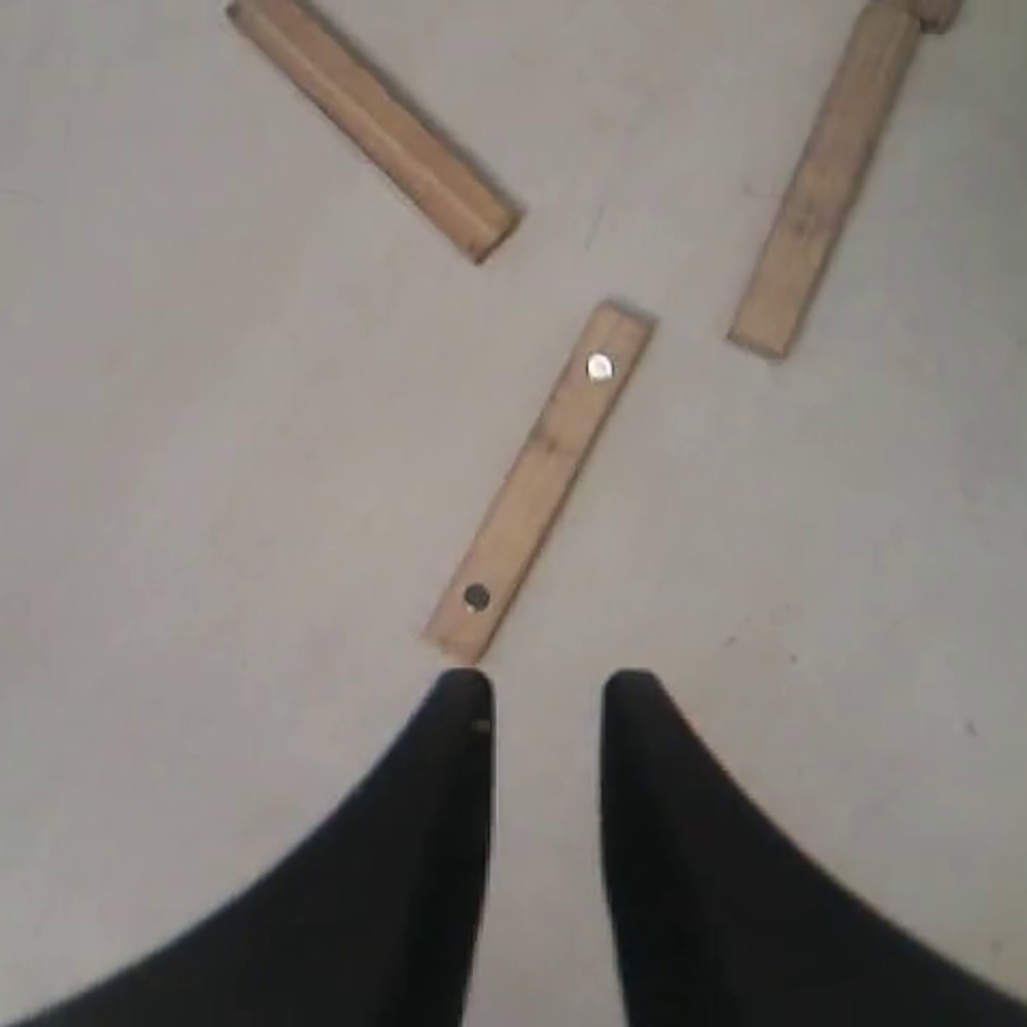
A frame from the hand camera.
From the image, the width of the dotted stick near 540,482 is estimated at 19 mm.
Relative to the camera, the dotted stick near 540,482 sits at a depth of 308 mm.
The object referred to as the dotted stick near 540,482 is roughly 115 mm long.
